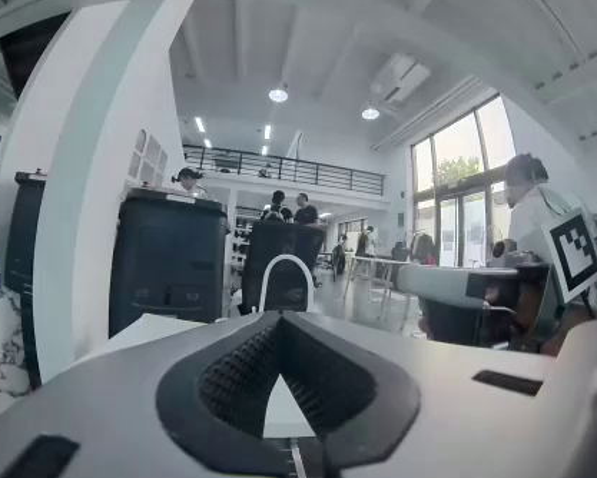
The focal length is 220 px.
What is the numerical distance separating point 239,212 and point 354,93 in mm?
4659

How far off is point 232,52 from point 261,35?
2.961 ft

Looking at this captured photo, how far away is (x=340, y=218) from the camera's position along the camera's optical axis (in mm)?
6332

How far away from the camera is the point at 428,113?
4496mm

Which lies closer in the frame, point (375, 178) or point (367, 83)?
point (367, 83)

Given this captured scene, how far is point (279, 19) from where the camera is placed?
3260mm

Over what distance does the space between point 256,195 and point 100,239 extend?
5592 mm

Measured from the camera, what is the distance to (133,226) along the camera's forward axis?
818 millimetres

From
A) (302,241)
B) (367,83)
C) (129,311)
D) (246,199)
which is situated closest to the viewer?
(129,311)

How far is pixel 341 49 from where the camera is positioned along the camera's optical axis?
3793 millimetres

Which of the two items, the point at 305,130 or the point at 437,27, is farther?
the point at 305,130

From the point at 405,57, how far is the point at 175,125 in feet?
16.193

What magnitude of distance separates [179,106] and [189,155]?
152.7 cm

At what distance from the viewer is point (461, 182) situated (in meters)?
4.313

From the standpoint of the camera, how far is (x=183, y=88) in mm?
4761

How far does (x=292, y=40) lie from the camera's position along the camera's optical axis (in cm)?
370.1

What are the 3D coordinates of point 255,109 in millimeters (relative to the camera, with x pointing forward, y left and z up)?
(5466, 1207, 3750)

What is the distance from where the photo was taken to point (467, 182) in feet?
13.666

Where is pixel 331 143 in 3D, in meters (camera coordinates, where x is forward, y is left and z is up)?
(6.300, -1.075, 2.938)

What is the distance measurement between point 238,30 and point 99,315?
5845 mm

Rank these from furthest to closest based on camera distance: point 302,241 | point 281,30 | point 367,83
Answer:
1. point 367,83
2. point 281,30
3. point 302,241

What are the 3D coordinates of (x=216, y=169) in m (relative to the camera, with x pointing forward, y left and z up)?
(5.799, 2.386, 2.005)

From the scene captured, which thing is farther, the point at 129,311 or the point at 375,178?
the point at 375,178
